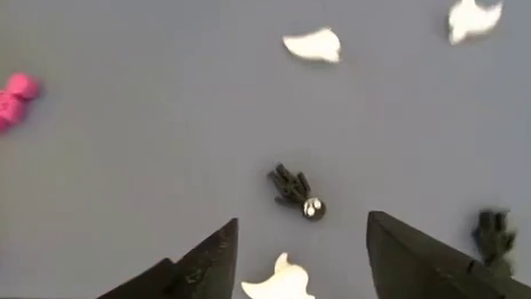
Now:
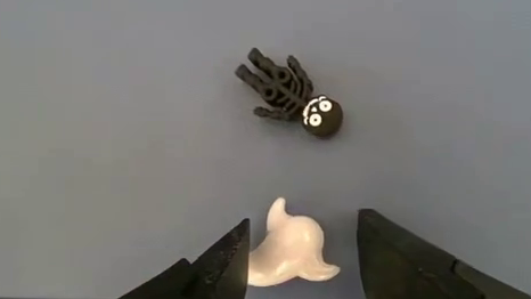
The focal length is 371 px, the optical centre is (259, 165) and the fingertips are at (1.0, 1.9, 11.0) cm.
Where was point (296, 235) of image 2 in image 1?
[292, 276]
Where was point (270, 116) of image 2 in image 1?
[283, 205]
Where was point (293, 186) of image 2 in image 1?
[292, 247]
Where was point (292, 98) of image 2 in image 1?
[299, 197]
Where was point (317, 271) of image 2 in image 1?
[301, 298]
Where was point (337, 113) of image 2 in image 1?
[323, 209]
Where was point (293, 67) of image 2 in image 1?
[301, 179]
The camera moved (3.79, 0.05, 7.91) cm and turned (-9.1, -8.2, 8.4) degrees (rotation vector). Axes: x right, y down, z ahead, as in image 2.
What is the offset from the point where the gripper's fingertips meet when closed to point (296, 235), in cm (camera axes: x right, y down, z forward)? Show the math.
In image 1: (292, 276)
Lens distortion: small
Corrected for the turn = (292, 276) rotated by (9.1, 8.2, -8.4) degrees = (356, 207)
Shift in x = 356 - 296 = 60 px
Pixels from centre = 356 - 259 = 97 px
Depth = (focal length * move right - pixels from centre * move ahead) / shift = (371 * 3.79 - 97 * 7.91) / 60 = (1406.09 - 767.27) / 60 = 638.82 / 60 = 10.6 cm
Right of the camera = (x - centre x) * depth / focal length = (296 - 259) * 10.6 / 371 = 1.1 cm
Down from the camera = (y - centre y) * depth / focal length = (235 - 165) * 10.6 / 371 = 2.0 cm
Offset = (right, down, depth) - fingertips = (1.1, 2.0, 10.6) - (1.0, 1.9, 11.0) = (0.1, 0.1, -0.4) cm
Between the fingers? yes
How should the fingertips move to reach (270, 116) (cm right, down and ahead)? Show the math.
In image 1: (283, 205)
Lens distortion: small
Corrected for the turn = (283, 205) rotated by (9.1, 8.2, -8.4) degrees = (338, 138)
Shift in x = 338 - 270 = 68 px
Pixels from centre = 338 - 259 = 79 px
Depth = (focal length * move right - pixels from centre * move ahead) / shift = (371 * 3.79 - 79 * 7.91) / 68 = (1406.09 - 624.89) / 68 = 781.2 / 68 = 11.5 cm
Right of the camera = (x - centre x) * depth / focal length = (270 - 259) * 11.5 / 371 = 0.3 cm
Down from the camera = (y - centre y) * depth / focal length = (116 - 165) * 11.5 / 371 = -1.5 cm
Offset = (right, down, depth) - fingertips = (0.3, -1.5, 11.5) - (1.0, 1.9, 11.0) = (-0.7, -3.4, 0.5) cm
Between the fingers? no
